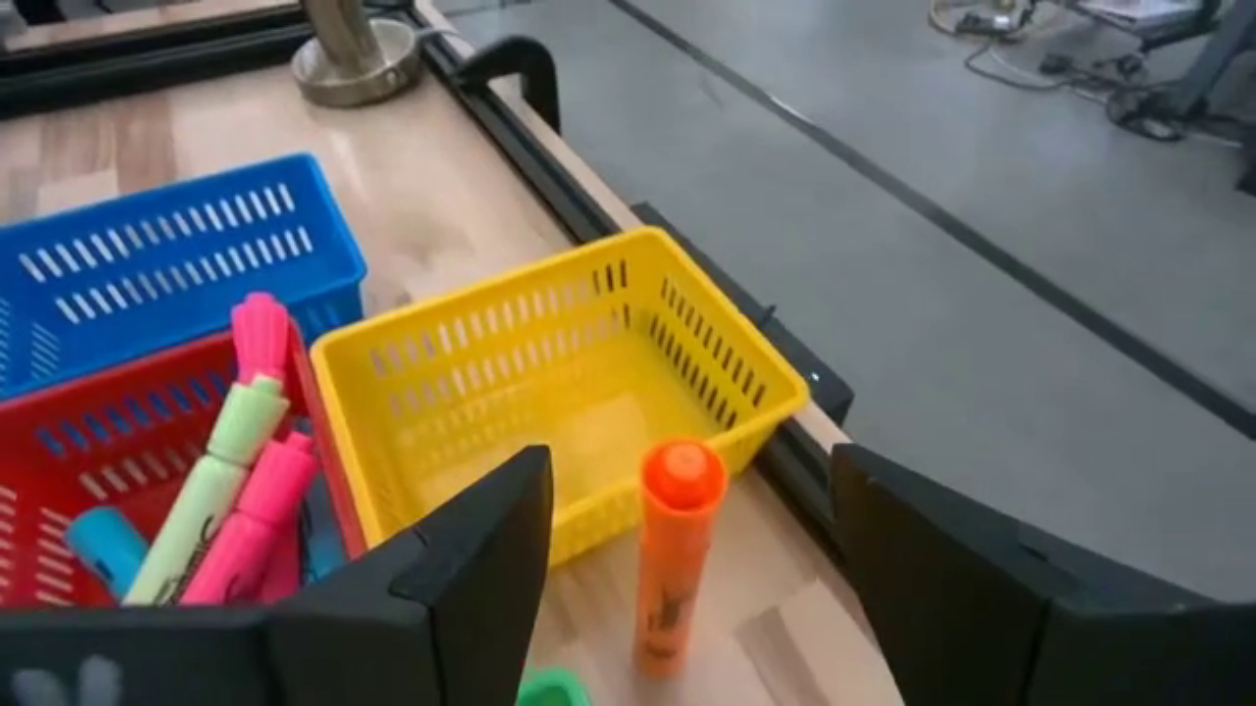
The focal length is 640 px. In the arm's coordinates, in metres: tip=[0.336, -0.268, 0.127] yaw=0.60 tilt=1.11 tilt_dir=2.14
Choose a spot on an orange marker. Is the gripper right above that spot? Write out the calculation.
Orange marker: pixel (672, 559)
Spot straight below the gripper: (674, 537)
Offset right in the picture ≈ 0.003 m
Offset up in the picture ≈ 0.006 m, ignoring height (the point only appears below the landing spot because of the viewpoint)
Picture right, in the arm's axes = (cos(yaw), sin(yaw)) = (cos(0.60), sin(0.60)) = (0.825, 0.565)
Picture up, in the arm's axes = (-sin(yaw), cos(yaw)) = (-0.565, 0.825)
Move = offset right × picture right + offset up × picture up = 0.003 × (0.825, 0.565) + 0.006 × (-0.565, 0.825) = (-0.001, 0.007) m
Target = tip + move = (0.336, -0.268) + (-0.001, 0.007) = (0.335, -0.261) m
Length of the move = √((-0.001)² + 0.007²) = 0.007 m
Lined up (within 0.02 m)? 0.007 < 0.02, so yes
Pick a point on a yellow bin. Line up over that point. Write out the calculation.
Yellow bin: pixel (552, 395)
Spot straight below the gripper: (674, 537)
Offset right in the picture ≈ -0.038 m
Offset up in the picture ≈ 0.123 m
Picture right, in the arm's axes = (cos(yaw), sin(yaw)) = (cos(0.60), sin(0.60)) = (0.825, 0.565)
Picture up, in the arm's axes = (-sin(yaw), cos(yaw)) = (-0.565, 0.825)
Move = offset right × picture right + offset up × picture up = -0.038 × (0.825, 0.565) + 0.123 × (-0.565, 0.825) = (-0.101, 0.080) m
Target = tip + move = (0.336, -0.268) + (-0.101, 0.080) = (0.235, -0.188) m
Length of the move = √((-0.101)² + 0.080²) = 0.129 m
Lined up before the move (within 0.02 m)? 0.129 ≥ 0.02, so no
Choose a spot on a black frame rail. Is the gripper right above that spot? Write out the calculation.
Black frame rail: pixel (548, 175)
Spot straight below the gripper: (674, 537)
Offset right in the picture ≈ -0.054 m
Offset up in the picture ≈ 0.286 m
Picture right, in the arm's axes = (cos(yaw), sin(yaw)) = (cos(0.60), sin(0.60)) = (0.825, 0.565)
Picture up, in the arm's axes = (-sin(yaw), cos(yaw)) = (-0.565, 0.825)
Move = offset right × picture right + offset up × picture up = -0.054 × (0.825, 0.565) + 0.286 × (-0.565, 0.825) = (-0.206, 0.205) m
Target = tip + move = (0.336, -0.268) + (-0.206, 0.205) = (0.130, -0.063) m
Length of the move = √((-0.206)² + 0.205²) = 0.291 m
Lined up (within 0.02 m)? 0.291 ≥ 0.02, so no
